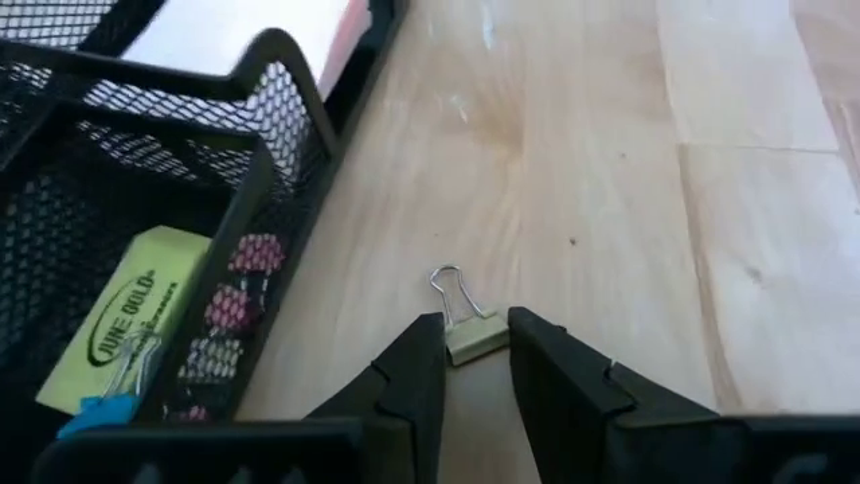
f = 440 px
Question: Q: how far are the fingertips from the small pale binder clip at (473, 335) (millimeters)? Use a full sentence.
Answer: From the fingertips, the distance to the small pale binder clip at (473, 335) comes to 5 mm.

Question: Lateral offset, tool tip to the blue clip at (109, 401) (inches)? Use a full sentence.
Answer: The TCP must translate sideways to align with the blue clip at (109, 401), by 3.2 in left.

